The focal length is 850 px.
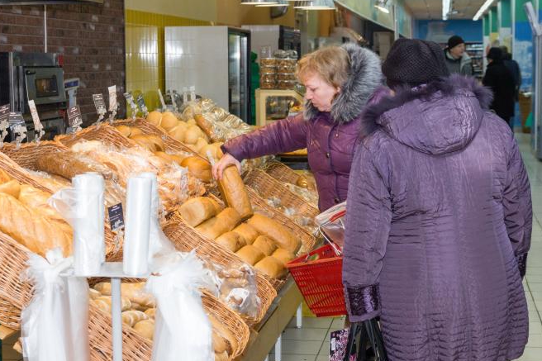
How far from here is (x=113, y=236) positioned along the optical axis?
10.4 feet

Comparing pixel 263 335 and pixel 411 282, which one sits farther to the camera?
pixel 263 335

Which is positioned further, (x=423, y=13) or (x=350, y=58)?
(x=423, y=13)

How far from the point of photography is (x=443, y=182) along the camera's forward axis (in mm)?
2679

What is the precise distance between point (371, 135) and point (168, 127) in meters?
2.97

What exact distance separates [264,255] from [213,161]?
2.69 ft

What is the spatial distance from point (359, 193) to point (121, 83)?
488 centimetres

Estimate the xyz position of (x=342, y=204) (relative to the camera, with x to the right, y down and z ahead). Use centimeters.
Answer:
(29, 10, 344)

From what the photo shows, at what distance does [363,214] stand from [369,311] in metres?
0.32

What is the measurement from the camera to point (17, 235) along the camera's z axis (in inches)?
112

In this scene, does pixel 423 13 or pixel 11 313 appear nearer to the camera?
pixel 11 313

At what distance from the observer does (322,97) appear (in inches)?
157

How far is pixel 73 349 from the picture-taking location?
8.40ft

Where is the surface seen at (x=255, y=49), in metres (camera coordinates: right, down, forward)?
(-0.18, -1.54, 10.04)

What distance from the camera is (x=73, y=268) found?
227 cm

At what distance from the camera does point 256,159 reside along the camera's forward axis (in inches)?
221

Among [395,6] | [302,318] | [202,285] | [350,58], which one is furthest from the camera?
[395,6]

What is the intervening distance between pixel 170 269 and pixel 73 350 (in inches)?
17.4

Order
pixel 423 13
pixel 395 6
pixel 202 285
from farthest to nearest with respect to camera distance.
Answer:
pixel 423 13 → pixel 395 6 → pixel 202 285

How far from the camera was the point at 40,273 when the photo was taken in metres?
2.48

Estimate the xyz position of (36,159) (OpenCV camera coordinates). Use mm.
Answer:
(-1067, -94, 3862)

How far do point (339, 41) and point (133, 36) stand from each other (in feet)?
31.6

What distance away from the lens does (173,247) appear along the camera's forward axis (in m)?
3.10
